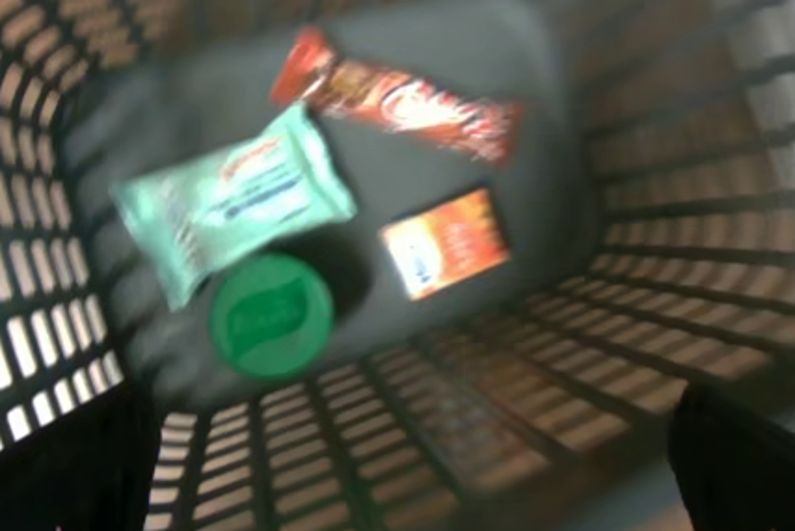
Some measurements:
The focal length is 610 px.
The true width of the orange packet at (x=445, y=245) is 2.0 inches.
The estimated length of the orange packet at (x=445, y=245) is 2.9 inches.
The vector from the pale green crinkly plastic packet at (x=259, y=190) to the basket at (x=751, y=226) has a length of 11.4 inches.
